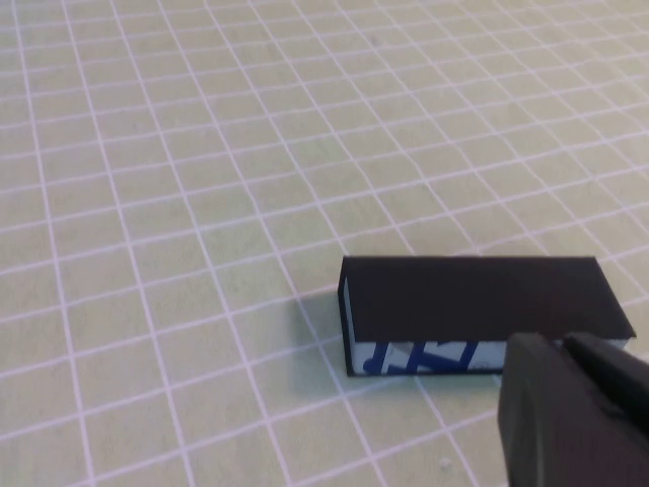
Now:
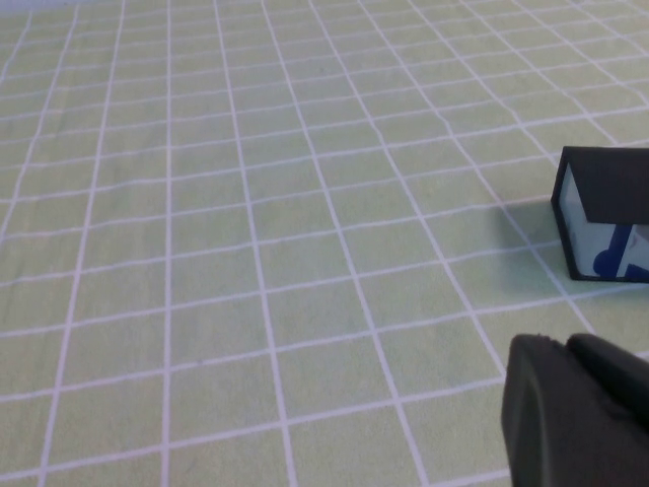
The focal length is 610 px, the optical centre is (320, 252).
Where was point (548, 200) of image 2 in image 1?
[335, 290]
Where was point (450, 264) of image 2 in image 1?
[252, 367]
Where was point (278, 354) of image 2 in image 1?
[97, 484]
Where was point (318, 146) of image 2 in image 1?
[133, 230]
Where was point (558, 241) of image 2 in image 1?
[340, 336]
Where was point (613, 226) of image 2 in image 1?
[374, 343]
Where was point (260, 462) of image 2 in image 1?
out of view
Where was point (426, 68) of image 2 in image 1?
[237, 128]
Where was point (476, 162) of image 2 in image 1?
[278, 248]
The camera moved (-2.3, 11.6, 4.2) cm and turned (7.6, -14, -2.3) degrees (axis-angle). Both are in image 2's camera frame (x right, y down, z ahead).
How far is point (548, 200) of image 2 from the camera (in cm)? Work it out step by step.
Match in image 1: (335, 290)
Lens distortion: small
Corrected for the turn = (335, 290) rotated by (-7.6, 14, 2.3) degrees = (487, 379)
Shift in y = 379 − 200 = 179 px
Pixels from centre = 379 − 252 = 127 px
Depth = (focal length × move down − pixels from centre × move ahead) / shift = (610 × 11.6 − 127 × 4.2) / 179 = (7076 − 533.4) / 179 = 6542.6 / 179 = 36.6 cm
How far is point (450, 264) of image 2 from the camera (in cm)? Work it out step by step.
Match in image 1: (252, 367)
Lens distortion: small
Corrected for the turn = (252, 367) rotated by (-7.6, 14, 2.3) degrees = (396, 454)
Shift in y = 454 − 264 = 190 px
Pixels from centre = 454 − 252 = 202 px
Depth = (focal length × move down − pixels from centre × move ahead) / shift = (610 × 11.6 − 202 × 4.2) / 190 = (7076 − 848.4) / 190 = 6227.6 / 190 = 32.8 cm
